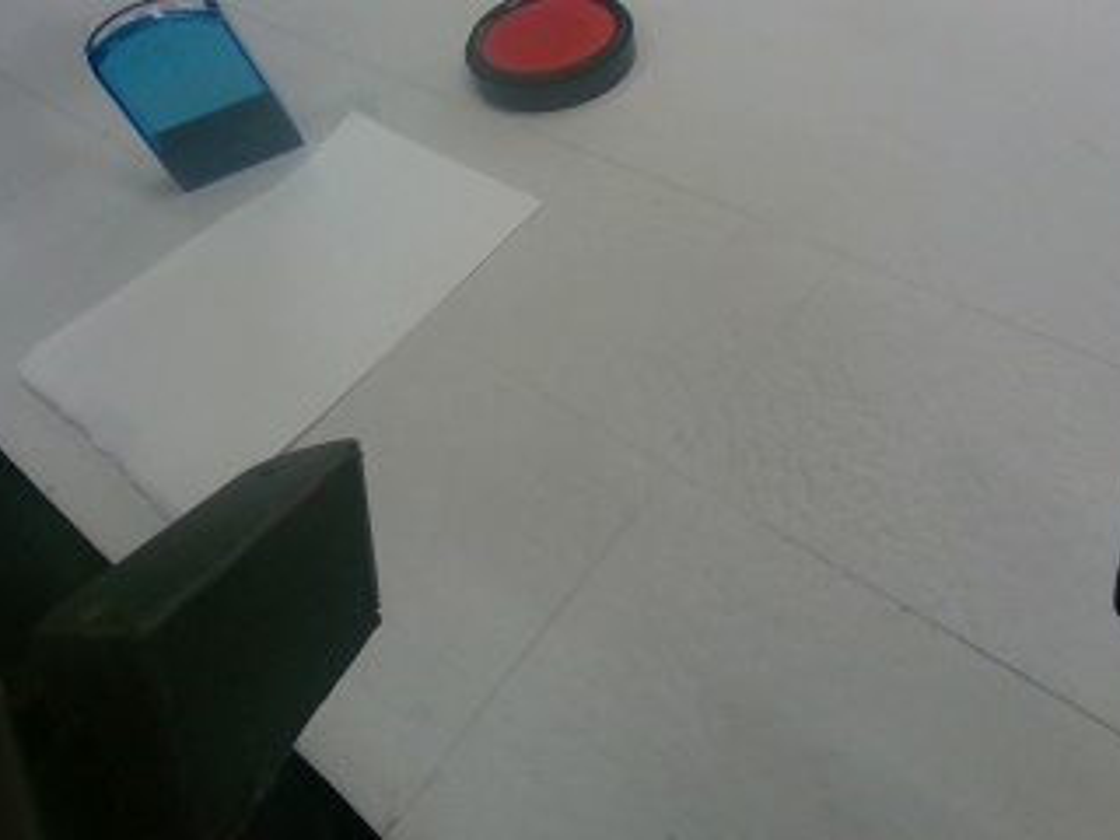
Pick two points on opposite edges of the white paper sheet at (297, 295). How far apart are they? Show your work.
Real size ≈ 15.0 cm
Opposite edges: (97, 444), (466, 171)
Size in pixels = √((466 − 97)² + (444 − 171)²) = 459 px
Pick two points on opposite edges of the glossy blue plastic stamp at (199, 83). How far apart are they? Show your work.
Real size ≈ 4.7 cm
Opposite edges: (134, 127), (245, 54)
Size in pixels = √((245 − 134)² + (127 − 54)²) = 133 px
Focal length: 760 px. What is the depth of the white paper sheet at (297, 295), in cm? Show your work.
Depth = focal length × real size ÷ size in pixels = 760 × 15.0 ÷ 459 = 24.8 cm
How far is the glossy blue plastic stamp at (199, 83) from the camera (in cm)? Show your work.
Depth = focal length × real size ÷ size in pixels = 760 × 4.7 ÷ 133 = 26.9 cm
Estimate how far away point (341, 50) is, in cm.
33.5
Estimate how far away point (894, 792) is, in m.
0.161
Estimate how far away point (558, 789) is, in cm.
16.8
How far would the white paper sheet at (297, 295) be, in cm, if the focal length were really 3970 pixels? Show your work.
Depth = focal length × real size ÷ size in pixels = 3970 × 15.0 ÷ 459 = 129.7 cm
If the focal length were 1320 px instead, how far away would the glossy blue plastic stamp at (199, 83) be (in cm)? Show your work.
Depth = focal length × real size ÷ size in pixels = 1320 × 4.7 ÷ 133 = 46.6 cm
